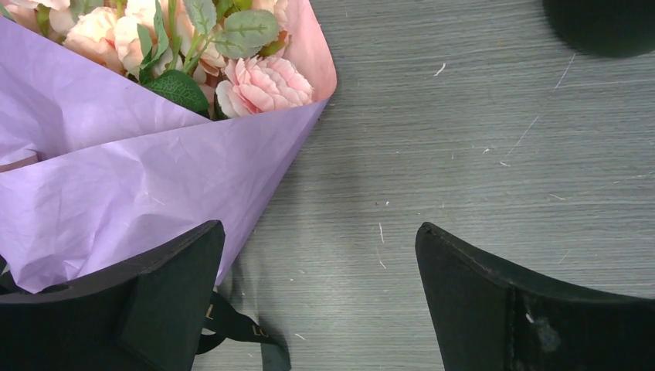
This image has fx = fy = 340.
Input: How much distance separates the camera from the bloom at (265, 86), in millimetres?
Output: 207
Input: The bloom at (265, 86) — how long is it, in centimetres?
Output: 5.5
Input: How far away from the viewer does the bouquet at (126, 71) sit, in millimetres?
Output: 211
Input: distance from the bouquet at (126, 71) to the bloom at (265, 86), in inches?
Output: 3.6
